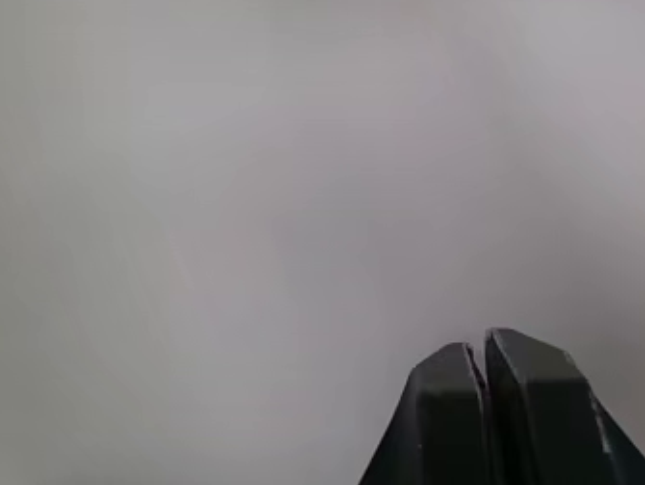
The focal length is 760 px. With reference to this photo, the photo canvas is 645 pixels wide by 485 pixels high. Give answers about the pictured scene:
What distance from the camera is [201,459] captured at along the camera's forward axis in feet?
0.323

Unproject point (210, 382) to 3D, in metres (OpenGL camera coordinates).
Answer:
(-0.015, -0.019, -0.104)

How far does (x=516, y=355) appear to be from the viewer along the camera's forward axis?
7.7 centimetres

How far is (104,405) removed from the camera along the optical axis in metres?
0.103

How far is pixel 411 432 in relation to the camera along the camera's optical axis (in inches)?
2.76

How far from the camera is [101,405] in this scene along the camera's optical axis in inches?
4.06

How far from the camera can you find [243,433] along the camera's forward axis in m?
0.100

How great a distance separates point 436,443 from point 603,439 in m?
0.015

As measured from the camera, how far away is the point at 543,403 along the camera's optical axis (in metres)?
0.068

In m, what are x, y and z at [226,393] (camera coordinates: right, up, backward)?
(-0.013, -0.021, -0.103)

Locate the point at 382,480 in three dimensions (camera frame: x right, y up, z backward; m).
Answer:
(0.005, -0.022, -0.067)

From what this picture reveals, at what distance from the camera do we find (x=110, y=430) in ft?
0.333

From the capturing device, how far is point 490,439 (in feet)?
0.229
